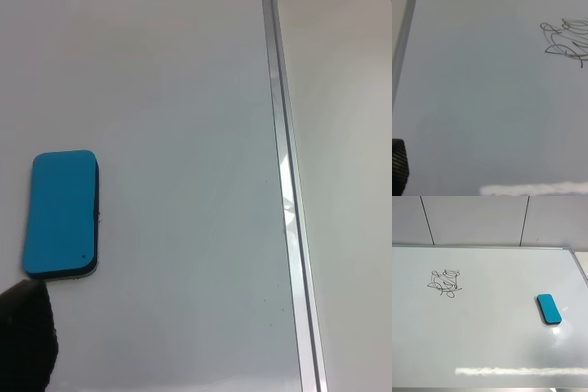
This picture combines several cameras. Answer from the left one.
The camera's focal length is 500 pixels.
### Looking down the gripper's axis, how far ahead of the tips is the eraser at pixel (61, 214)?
301 millimetres

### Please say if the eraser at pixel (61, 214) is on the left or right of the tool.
left

